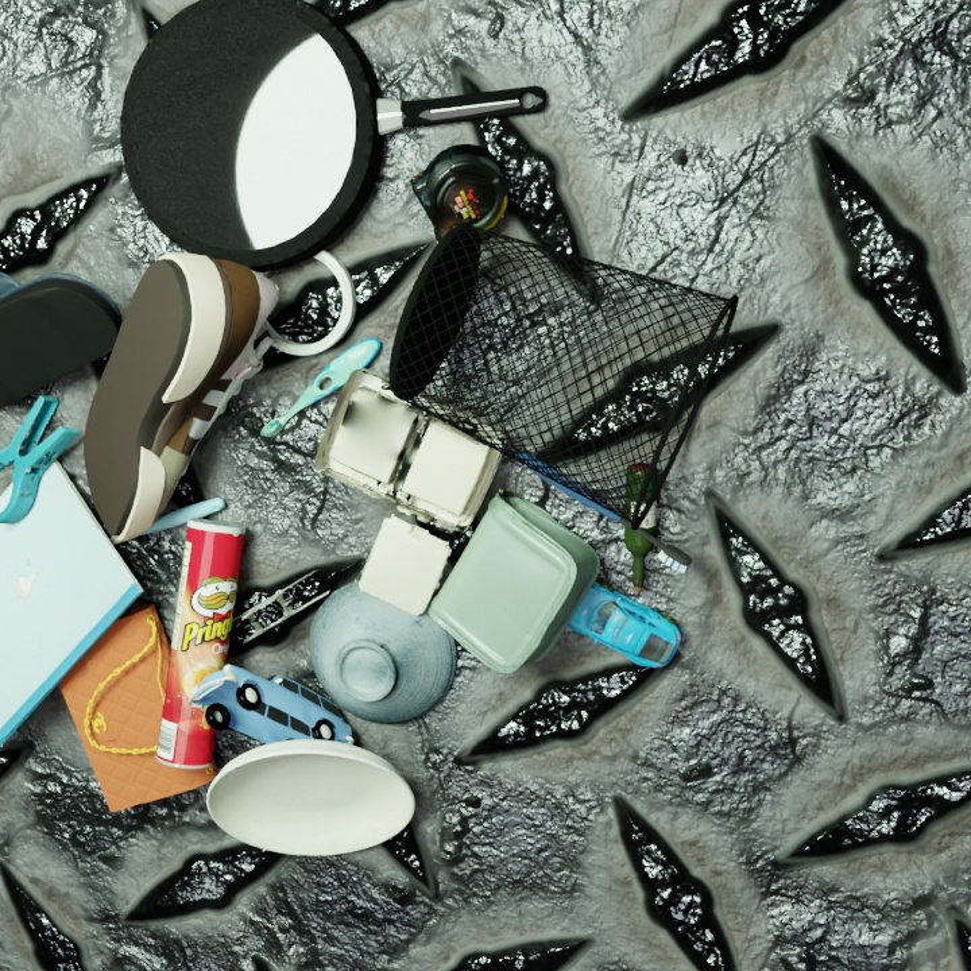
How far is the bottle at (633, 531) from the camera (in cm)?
101.0
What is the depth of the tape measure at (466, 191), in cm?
97.3
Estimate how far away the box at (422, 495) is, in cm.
104.2
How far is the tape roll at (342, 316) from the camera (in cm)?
104.9
